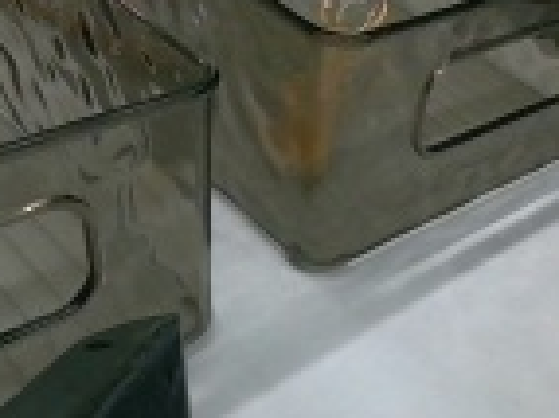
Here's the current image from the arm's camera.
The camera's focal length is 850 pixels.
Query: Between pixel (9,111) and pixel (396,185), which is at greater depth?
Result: pixel (9,111)
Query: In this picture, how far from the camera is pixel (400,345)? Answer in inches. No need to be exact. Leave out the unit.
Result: 9
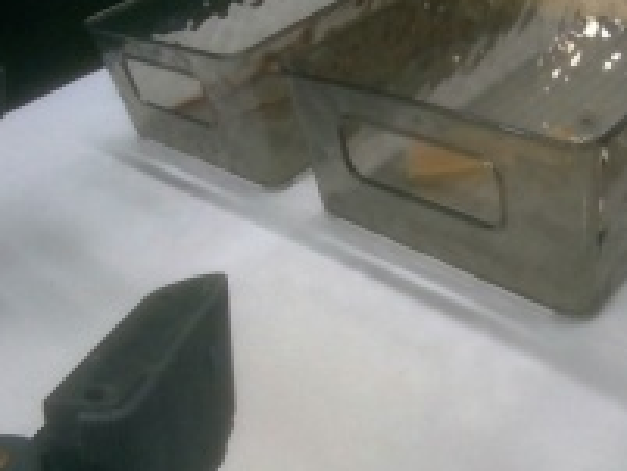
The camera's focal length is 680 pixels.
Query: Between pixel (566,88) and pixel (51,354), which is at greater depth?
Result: pixel (566,88)
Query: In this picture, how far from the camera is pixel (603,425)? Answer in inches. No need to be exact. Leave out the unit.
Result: 8
